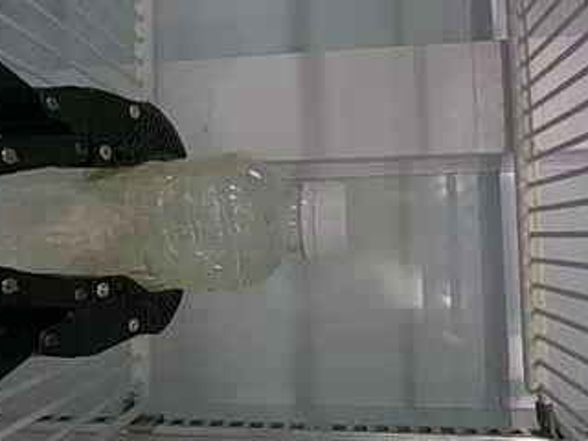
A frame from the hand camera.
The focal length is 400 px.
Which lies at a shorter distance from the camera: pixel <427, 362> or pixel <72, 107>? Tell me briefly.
Closer: pixel <72, 107>

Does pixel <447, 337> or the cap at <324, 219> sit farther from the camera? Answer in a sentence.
I'd go with pixel <447, 337>.

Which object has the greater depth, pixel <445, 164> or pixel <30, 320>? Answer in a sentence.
I'd go with pixel <445, 164>.

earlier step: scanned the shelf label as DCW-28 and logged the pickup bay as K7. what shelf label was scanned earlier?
the shelf label scanned was DCW-28.

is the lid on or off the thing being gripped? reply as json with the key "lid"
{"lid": "on"}

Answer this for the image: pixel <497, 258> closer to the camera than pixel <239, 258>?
Nope.

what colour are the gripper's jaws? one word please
black

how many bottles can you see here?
just one

